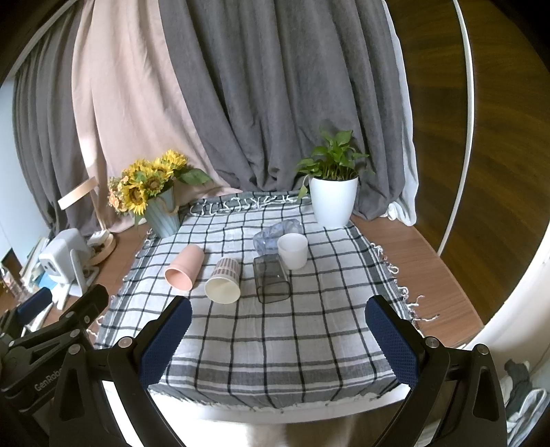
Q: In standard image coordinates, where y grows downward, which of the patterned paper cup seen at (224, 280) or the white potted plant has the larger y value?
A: the patterned paper cup
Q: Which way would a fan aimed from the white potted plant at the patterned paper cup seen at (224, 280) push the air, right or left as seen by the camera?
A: left
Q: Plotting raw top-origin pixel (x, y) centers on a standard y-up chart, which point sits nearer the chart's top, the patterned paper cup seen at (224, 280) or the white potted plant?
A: the patterned paper cup
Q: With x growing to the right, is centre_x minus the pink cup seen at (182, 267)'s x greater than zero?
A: yes
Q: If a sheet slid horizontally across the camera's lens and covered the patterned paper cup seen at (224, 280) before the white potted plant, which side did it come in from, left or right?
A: left
